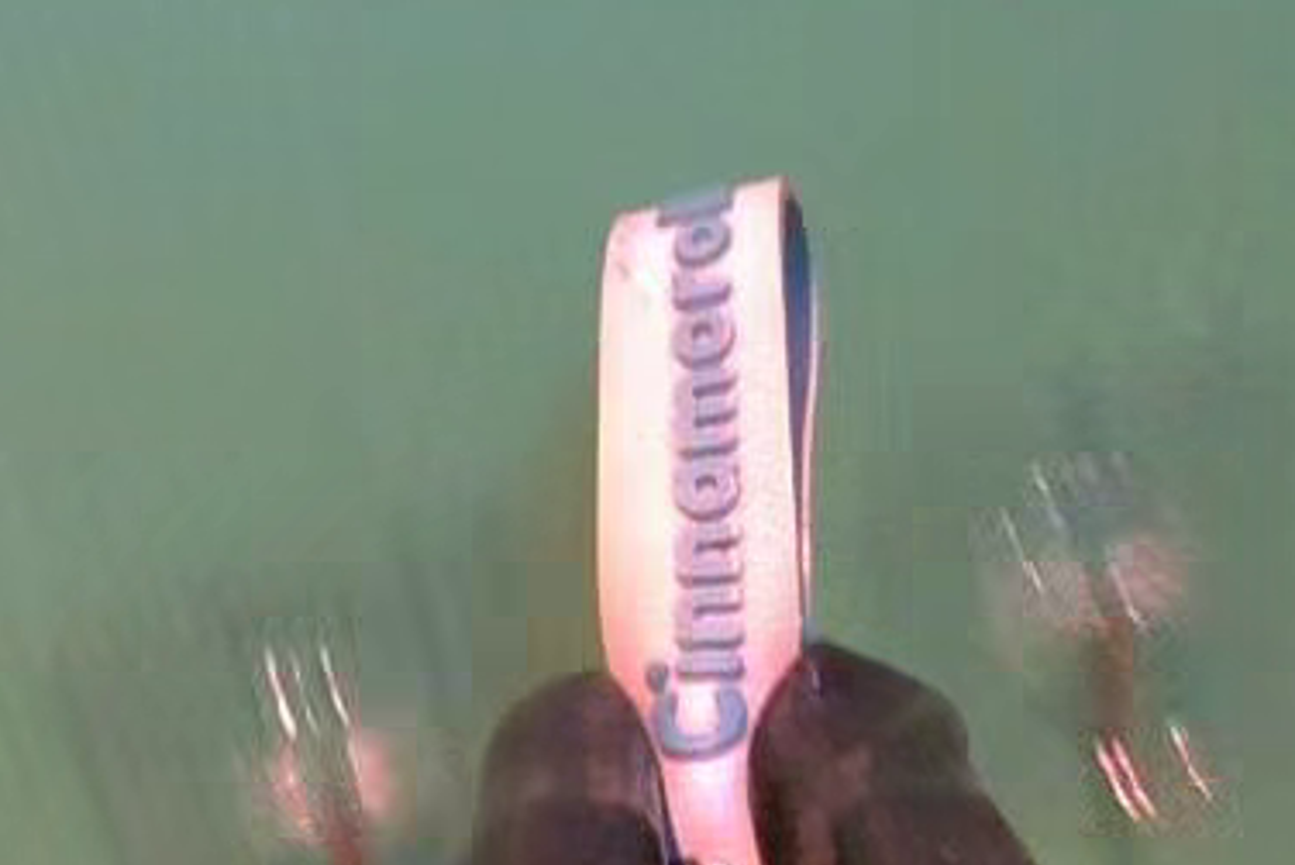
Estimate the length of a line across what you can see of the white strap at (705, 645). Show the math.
Actual size ≈ 1.4 cm
Edges: (605, 643), (802, 647)
Apparent size = √((802 − 605)² + (647 − 643)²) = 197 px
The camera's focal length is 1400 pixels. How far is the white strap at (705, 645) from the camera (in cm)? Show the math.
Depth = focal length × actual size ÷ apparent size = 1400 × 1.4 ÷ 197 = 9.9 cm
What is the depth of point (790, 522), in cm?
9.8
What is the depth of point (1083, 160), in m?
0.134
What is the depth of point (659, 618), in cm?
9.7
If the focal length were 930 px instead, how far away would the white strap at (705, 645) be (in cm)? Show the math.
Depth = focal length × actual size ÷ apparent size = 930 × 1.4 ÷ 197 = 6.6 cm
